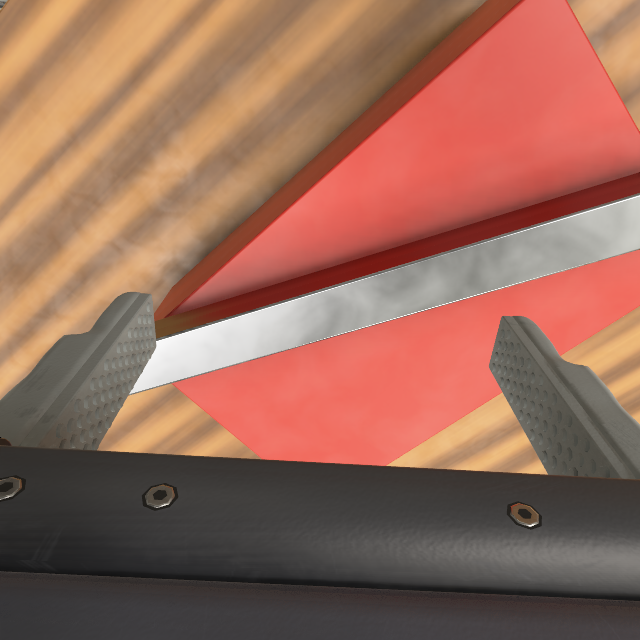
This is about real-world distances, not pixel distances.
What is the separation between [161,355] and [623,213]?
0.302 m

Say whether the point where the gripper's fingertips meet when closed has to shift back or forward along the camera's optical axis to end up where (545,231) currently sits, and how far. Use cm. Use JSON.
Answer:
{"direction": "forward", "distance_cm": 13.5}

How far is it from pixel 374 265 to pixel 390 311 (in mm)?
31

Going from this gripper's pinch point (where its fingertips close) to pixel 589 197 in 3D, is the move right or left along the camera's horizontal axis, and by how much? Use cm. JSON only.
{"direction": "right", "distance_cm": 16.3}

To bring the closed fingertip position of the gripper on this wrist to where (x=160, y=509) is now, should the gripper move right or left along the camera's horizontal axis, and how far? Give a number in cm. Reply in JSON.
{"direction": "left", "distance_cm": 2.3}

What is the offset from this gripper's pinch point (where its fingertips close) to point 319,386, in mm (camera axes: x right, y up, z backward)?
(-2, -49, -229)

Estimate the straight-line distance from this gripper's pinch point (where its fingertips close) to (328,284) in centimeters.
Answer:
15.9

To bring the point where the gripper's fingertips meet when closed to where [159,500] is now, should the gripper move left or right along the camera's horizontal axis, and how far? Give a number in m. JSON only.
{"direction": "left", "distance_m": 0.024}

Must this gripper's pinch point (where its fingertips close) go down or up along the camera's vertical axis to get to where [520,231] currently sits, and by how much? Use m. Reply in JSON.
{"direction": "up", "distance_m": 0.057}

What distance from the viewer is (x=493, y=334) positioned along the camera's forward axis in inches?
14.63

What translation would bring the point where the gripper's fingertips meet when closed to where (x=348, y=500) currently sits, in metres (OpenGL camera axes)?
(0.002, -0.022, 0.094)

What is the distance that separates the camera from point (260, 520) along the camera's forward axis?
66 millimetres

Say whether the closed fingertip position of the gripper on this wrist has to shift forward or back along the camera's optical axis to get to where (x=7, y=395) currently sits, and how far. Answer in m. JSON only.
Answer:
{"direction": "back", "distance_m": 0.058}

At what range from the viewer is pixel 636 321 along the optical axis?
0.500 meters

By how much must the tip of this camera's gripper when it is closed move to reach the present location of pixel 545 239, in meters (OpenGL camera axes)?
(0.134, 0.052, -0.138)

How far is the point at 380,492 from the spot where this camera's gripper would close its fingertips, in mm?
95

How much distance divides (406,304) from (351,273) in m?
0.041

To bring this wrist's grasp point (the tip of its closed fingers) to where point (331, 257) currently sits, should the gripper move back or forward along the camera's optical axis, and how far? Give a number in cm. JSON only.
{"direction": "forward", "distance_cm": 18.1}

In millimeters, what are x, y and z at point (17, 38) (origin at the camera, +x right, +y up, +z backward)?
(-237, 220, -392)

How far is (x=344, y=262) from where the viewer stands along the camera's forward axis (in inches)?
13.65
